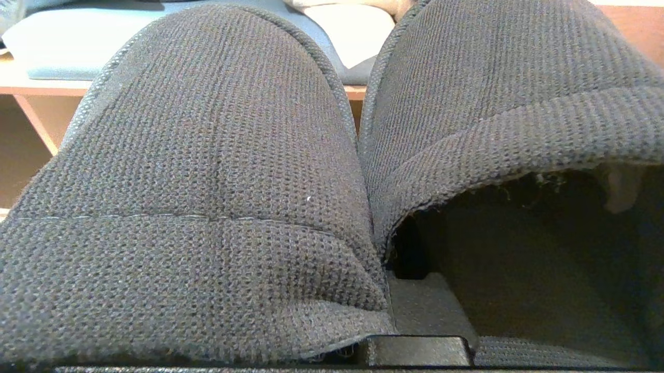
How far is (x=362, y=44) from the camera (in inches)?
23.97

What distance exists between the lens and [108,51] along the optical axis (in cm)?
61.5
